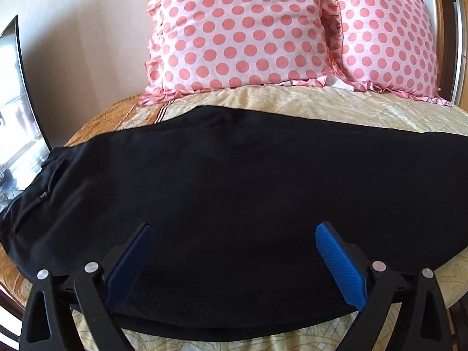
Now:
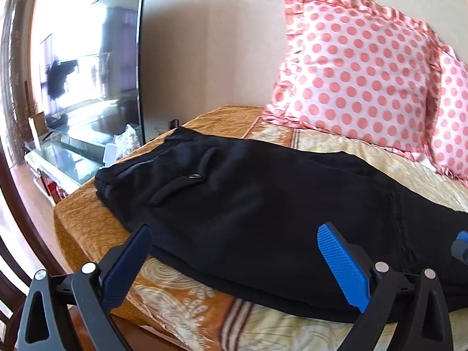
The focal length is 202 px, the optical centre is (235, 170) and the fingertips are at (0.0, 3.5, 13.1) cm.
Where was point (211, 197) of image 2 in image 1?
[49, 212]
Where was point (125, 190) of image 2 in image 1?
[6, 228]
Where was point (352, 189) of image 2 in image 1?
[194, 147]
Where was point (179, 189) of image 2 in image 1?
[27, 212]
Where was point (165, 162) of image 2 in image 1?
[31, 190]
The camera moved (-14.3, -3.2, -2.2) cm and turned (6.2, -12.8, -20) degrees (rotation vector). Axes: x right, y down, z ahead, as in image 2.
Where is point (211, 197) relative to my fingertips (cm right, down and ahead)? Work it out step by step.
Same point in image 1: (49, 212)
Lens distortion: too large to triangulate
Estimated depth ≈ 20.2 cm
Right of the camera = (x − centre x) × depth / focal length = (211 − 235) × 20.2 / 202 = -2.4 cm
Down from the camera = (y − centre y) × depth / focal length = (197 − 170) × 20.2 / 202 = 2.7 cm
From the fingertips = (right, down, depth) − fingertips = (-2.4, 2.7, 20.2) − (0.0, 3.5, 13.1) = (-2.4, -0.8, 7.1) cm
Between the fingers? no
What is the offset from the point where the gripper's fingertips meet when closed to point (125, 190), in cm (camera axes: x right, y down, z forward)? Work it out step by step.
Same point in image 1: (6, 228)
Lens distortion: too large to triangulate
Estimated depth ≈ 18.9 cm
Right of the camera ≈ -11.5 cm
Down from the camera ≈ 2.1 cm
From the fingertips = (right, down, depth) − fingertips = (-11.5, 2.1, 18.9) − (0.0, 3.5, 13.1) = (-11.5, -1.4, 5.8) cm
Between the fingers? no
